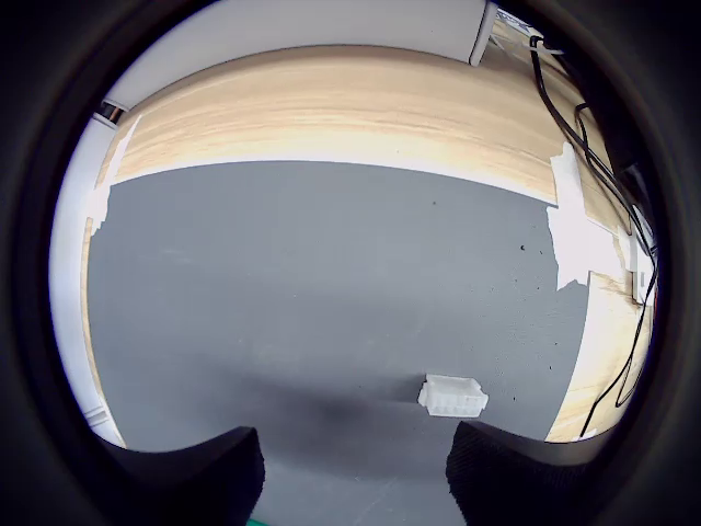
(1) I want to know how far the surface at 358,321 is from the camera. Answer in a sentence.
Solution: The estimated depth of the surface at 358,321 from the camera is 13.2 centimetres.
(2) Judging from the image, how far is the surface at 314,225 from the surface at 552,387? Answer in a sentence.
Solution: The surface at 552,387 lies at a distance from the surface at 314,225 of about 15.6 centimetres.
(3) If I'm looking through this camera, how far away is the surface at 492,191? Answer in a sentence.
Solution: Along the camera's viewing axis, the surface at 492,191 is 12.9 centimetres out.
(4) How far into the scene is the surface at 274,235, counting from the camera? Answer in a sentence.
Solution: The z-distance from the camera to the surface at 274,235 is 13.7 centimetres.
